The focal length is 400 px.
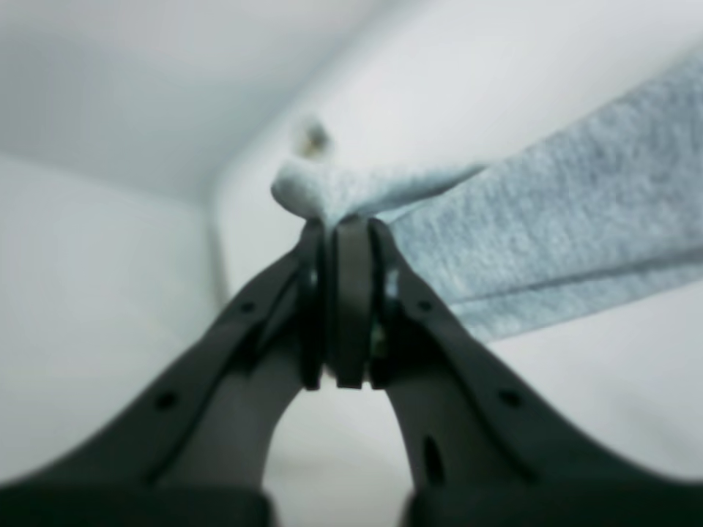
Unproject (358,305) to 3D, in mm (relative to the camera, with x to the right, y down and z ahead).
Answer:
(2, 10, 91)

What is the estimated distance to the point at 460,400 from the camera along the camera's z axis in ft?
0.218

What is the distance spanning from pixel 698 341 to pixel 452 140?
262mm

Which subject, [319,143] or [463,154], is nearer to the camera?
[463,154]

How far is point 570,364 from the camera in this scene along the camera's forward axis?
28.6cm

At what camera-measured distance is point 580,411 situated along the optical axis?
0.906ft

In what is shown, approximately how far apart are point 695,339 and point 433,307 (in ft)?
0.829

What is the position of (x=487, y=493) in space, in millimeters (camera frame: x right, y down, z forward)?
(14, 24, 41)

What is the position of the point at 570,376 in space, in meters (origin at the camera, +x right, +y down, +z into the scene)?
(0.156, 0.080, 0.284)

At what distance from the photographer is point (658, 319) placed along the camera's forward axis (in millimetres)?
255

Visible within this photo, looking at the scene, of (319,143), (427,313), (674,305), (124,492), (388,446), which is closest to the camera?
(124,492)

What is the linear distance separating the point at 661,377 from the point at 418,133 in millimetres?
310

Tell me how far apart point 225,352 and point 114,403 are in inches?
22.88

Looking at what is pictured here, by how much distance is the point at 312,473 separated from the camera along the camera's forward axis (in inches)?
16.38

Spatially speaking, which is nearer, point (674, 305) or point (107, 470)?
point (107, 470)

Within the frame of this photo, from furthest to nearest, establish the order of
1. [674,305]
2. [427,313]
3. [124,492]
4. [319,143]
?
[319,143] → [674,305] → [427,313] → [124,492]

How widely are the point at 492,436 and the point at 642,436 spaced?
270mm

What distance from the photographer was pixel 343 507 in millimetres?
382

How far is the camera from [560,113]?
335 millimetres

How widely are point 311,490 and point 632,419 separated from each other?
305 mm

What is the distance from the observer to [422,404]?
0.269ft

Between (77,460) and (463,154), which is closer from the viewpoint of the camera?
(77,460)

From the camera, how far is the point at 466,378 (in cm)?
6.6
